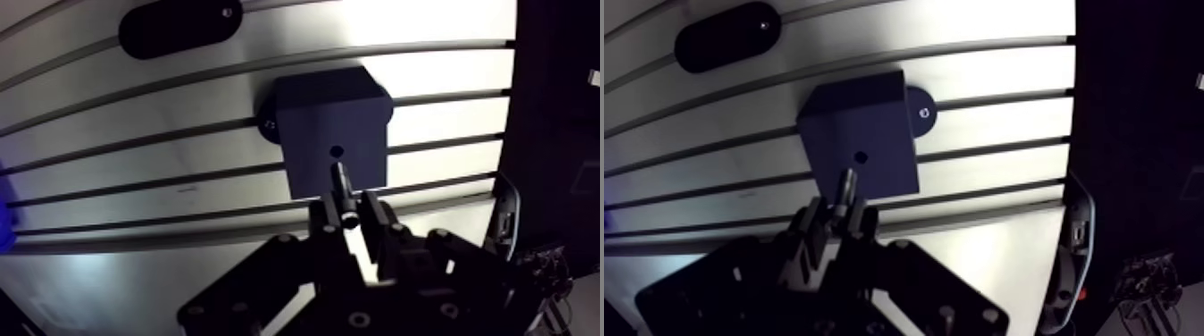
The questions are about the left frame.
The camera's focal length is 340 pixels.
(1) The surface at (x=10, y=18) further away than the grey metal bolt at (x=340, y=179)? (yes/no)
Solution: yes
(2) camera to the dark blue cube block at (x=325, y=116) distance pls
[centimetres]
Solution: 22.3 centimeters
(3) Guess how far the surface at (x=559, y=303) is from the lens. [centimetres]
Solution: 164.6 centimeters
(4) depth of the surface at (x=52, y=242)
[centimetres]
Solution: 38.8 centimeters
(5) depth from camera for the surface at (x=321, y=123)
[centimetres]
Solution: 22.6 centimeters
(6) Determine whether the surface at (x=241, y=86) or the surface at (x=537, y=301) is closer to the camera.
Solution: the surface at (x=537, y=301)
